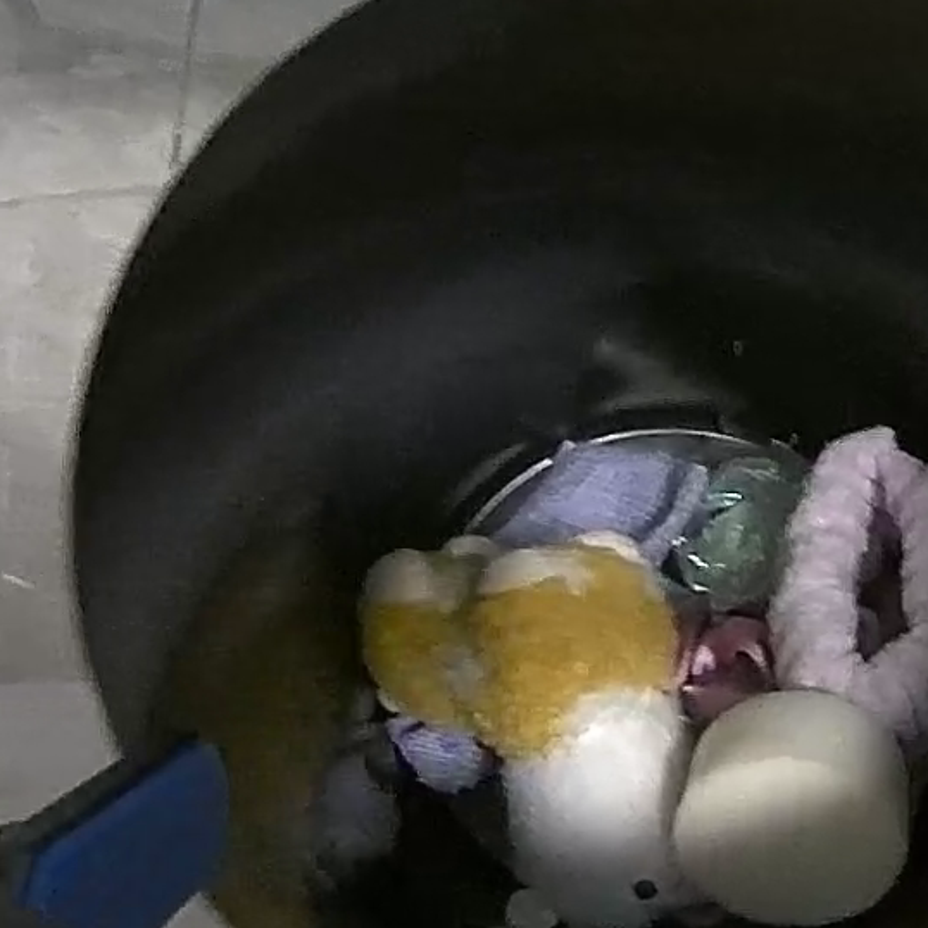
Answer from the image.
A point one quarter of the way from the cream cylinder at pixel x=792, y=808 toward the yellow-and-white plush toy lies on which side of the cream cylinder at pixel x=792, y=808, right or left?
A. left
B. right
Answer: A.
Taking min over x of the image's centre point and the cream cylinder at pixel x=792, y=808, which would be picked, the object or the centre?
A. the object
B. the centre
Answer: B.
